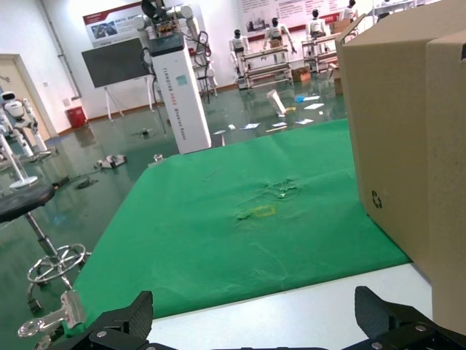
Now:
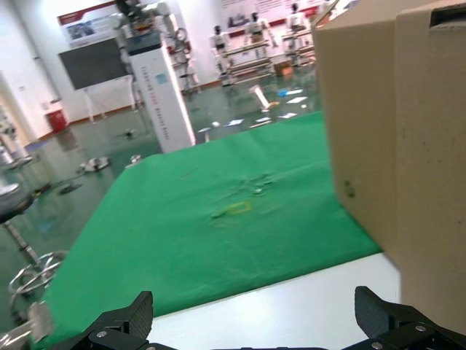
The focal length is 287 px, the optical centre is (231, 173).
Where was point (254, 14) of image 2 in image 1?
[274, 20]
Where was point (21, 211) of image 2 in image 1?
[43, 202]
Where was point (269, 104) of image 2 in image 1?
[285, 109]
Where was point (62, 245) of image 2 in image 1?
[78, 238]
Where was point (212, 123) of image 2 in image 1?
[228, 126]
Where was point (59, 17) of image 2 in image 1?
[84, 17]
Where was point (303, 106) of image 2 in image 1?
[321, 112]
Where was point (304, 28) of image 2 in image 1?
[324, 34]
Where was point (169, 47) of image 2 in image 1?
[189, 49]
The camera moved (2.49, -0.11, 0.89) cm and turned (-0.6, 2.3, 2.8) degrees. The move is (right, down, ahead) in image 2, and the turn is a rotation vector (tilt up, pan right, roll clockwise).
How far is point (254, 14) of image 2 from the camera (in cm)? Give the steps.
Match in image 1: (274, 20)
Lens distortion: small
With the camera's turn undone = (274, 20) rotated by (0.6, -2.3, -2.8) degrees = (255, 15)
Shift in x = 255 - 254 = 1 px, too small to triangulate
Depth by eye: about 473.4 cm
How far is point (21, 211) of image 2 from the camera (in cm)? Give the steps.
Match in image 1: (43, 202)
Lens distortion: small
With the camera's turn undone = (43, 202) rotated by (0.6, -2.3, -2.8) degrees = (28, 209)
Shift in x = 28 - 21 = 7 px, too small to triangulate
Depth by eye: about 119.8 cm
